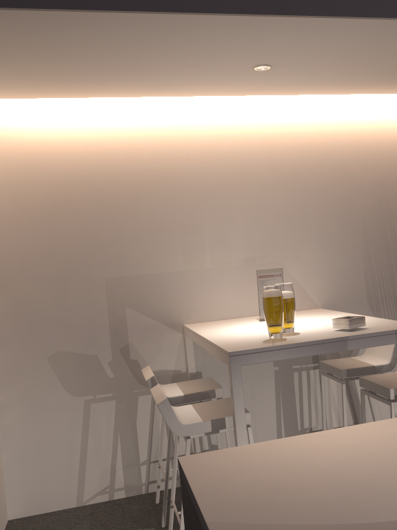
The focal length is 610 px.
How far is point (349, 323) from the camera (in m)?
3.102
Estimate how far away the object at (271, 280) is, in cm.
397.2
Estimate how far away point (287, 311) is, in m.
3.145
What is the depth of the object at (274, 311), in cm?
303.9
